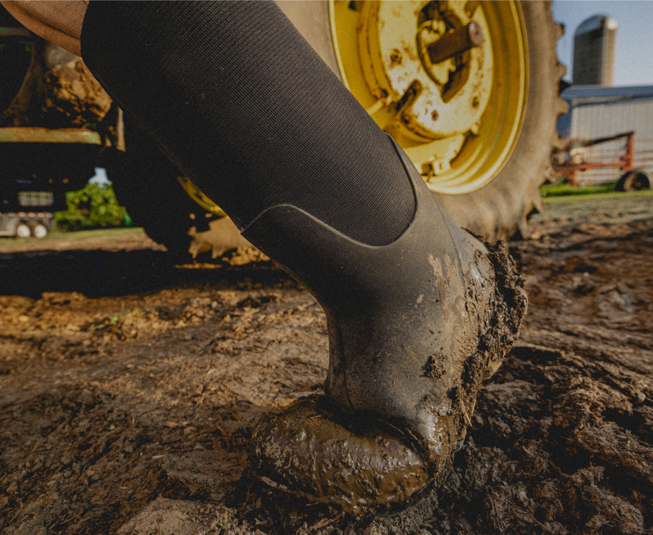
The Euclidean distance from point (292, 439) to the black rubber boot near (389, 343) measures 10.5 centimeters.
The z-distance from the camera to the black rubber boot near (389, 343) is 35.1 centimeters.
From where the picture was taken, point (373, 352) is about 35.1 centimeters away.
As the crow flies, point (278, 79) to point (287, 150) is 4.8 centimeters.
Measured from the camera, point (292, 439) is 34.0 centimeters away.
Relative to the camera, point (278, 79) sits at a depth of 30.9 centimeters.
